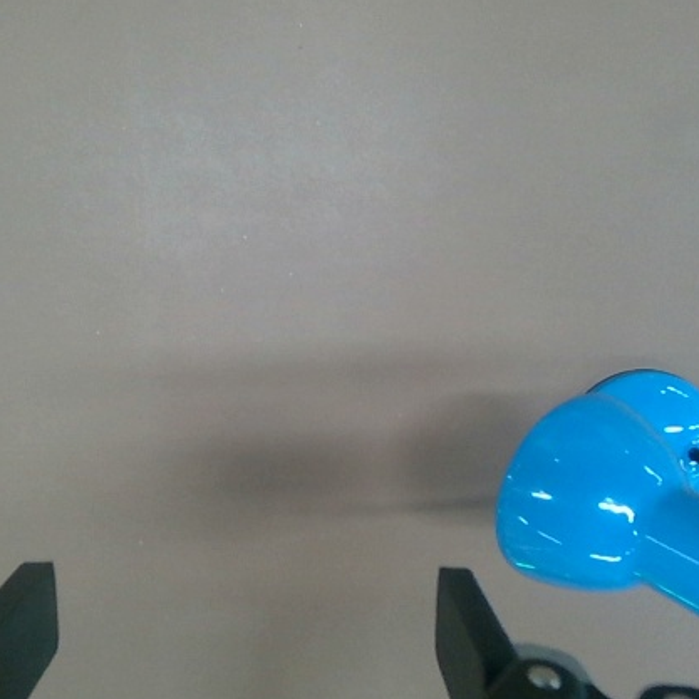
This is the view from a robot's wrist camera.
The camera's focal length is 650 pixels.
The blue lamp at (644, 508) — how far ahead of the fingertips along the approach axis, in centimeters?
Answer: 15.8
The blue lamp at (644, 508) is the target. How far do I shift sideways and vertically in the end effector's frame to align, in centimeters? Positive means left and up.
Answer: (-19.0, -4.3)
